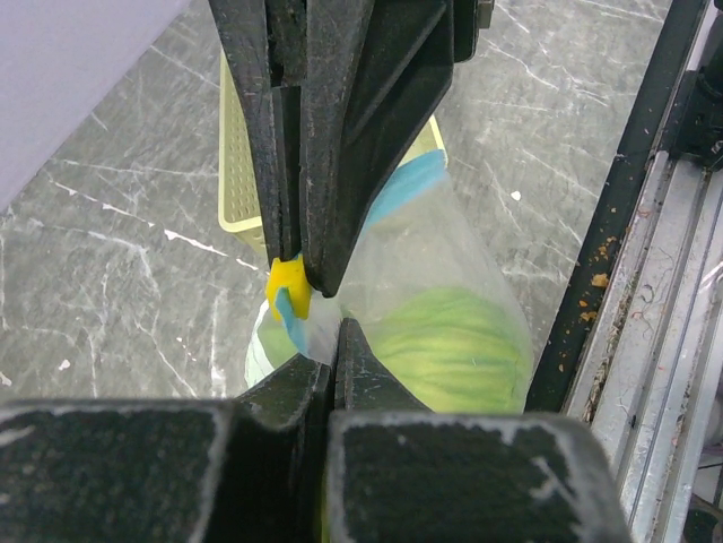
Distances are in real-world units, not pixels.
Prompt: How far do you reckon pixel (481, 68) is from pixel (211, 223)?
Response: Somewhere around 37.0 cm.

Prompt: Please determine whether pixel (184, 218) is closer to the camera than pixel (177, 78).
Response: yes

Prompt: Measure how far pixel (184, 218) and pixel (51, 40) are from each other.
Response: That's roughly 33.7 cm.

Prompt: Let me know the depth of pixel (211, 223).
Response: It's about 51.1 cm away.

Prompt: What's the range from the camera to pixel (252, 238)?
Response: 41.7 cm.

